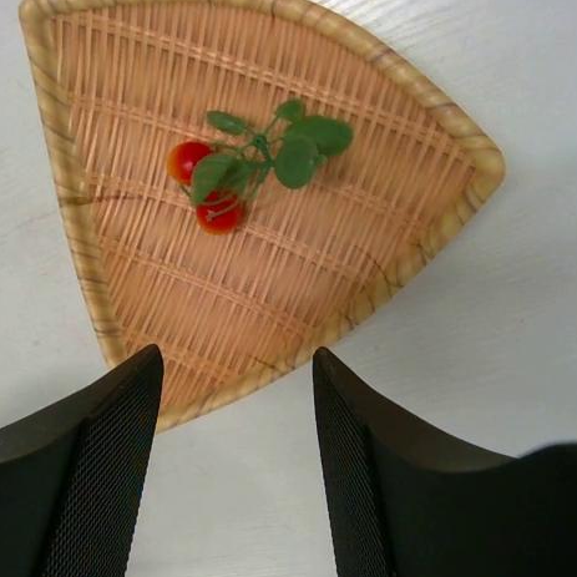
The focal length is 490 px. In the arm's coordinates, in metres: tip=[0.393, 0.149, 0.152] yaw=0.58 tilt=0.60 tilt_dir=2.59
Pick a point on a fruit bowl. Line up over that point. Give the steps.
Fruit bowl: pixel (61, 158)
Spot straight below the gripper: (311, 257)
Gap right in the picture ≈ -0.132 m
Gap up in the picture ≈ 0.049 m
Picture right, in the arm's axes = (cos(yaw), sin(yaw)) = (cos(0.58), sin(0.58)) = (0.836, 0.548)
Picture up, in the arm's axes = (-sin(yaw), cos(yaw)) = (-0.548, 0.836)
Move = gap right × picture right + gap up × picture up = -0.132 × (0.836, 0.548) + 0.049 × (-0.548, 0.836) = (-0.137, -0.031) m
Target = tip + move = (0.393, 0.149) + (-0.137, -0.031) = (0.256, 0.118) m
Distance to move = √((-0.137)² + (-0.031)²) = 0.140 m
Lined up before moving (within 0.02 m)? 0.140 ≥ 0.02, so no
